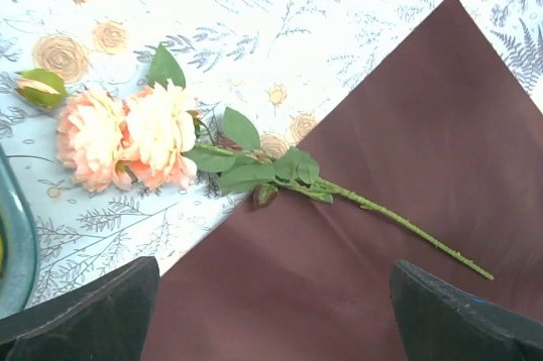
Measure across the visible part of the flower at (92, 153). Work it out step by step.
Real span ≈ 7.1 cm
Opposite edges: (86, 89), (97, 191)
Apparent span = sqrt((97 - 86)^2 + (191 - 89)^2) = 103 px
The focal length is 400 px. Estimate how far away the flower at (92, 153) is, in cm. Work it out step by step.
Depth = focal length * real span / apparent span = 400 * 7.1 / 103 = 27.6 cm
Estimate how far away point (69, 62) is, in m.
0.304
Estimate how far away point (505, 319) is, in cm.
8.8
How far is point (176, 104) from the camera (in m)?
0.272
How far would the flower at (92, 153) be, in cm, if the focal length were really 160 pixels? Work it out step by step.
Depth = focal length * real span / apparent span = 160 * 7.1 / 103 = 11.0 cm
